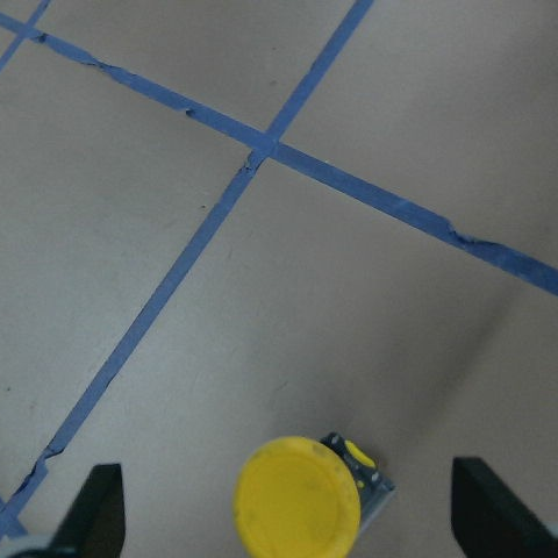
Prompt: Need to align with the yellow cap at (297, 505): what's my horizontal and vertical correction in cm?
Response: Roughly 0.3 cm right and 0.5 cm down.

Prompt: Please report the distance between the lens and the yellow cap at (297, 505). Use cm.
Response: The camera is 15.4 cm from the yellow cap at (297, 505).

